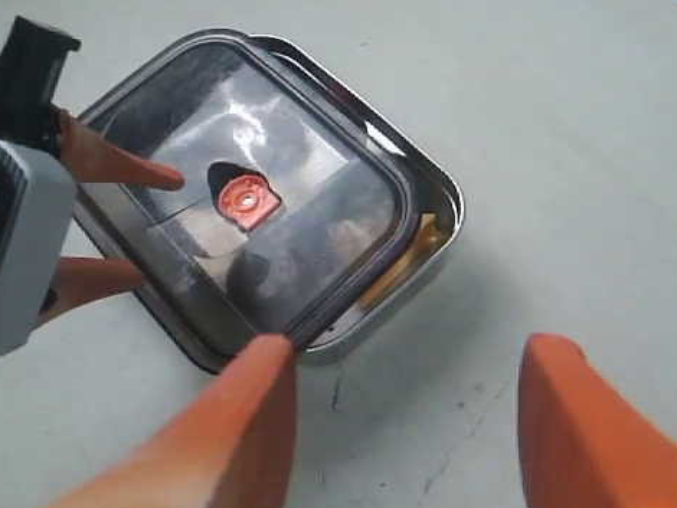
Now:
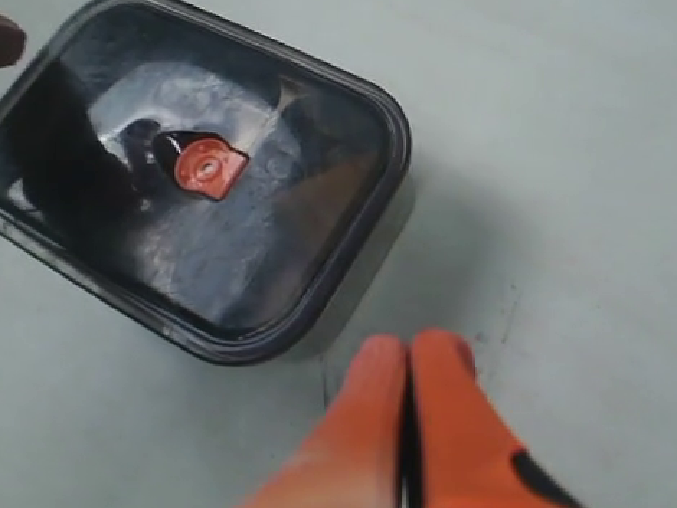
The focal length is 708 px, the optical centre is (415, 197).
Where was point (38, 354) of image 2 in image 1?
hidden
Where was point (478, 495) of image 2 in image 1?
on the gripper
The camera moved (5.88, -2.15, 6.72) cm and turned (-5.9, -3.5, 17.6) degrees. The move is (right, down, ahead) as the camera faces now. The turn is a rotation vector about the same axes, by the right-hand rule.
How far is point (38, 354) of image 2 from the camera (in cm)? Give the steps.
Same point in image 1: hidden, so can't triangulate
Depth ≈ 41.8 cm
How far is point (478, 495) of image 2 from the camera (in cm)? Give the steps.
Same point in image 1: it moves with the camera, so can't triangulate
Depth ≈ 7.2 cm
